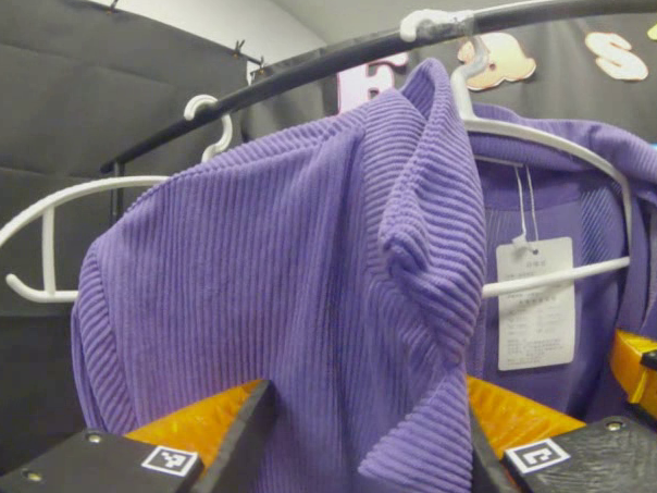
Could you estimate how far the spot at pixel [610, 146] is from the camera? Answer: It's 5.8 inches away.
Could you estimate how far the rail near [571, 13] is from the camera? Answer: It's 5.1 inches away.
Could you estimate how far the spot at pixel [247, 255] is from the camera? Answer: It's 5.4 inches away.
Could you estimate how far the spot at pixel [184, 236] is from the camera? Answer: It's 5.5 inches away.
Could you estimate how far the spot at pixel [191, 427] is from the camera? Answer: It's 3.7 inches away.
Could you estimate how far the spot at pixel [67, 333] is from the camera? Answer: It's 26.5 inches away.
